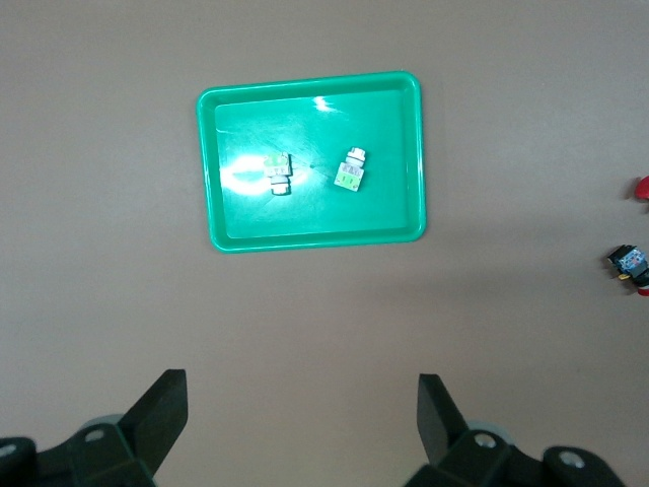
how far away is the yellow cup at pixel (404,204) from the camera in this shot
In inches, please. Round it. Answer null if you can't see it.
null
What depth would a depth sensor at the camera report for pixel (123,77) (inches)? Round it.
about 24 in
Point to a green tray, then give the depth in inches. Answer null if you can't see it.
(313,237), 25 in
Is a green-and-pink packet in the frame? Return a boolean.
false
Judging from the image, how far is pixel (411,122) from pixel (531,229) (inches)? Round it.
about 10 in
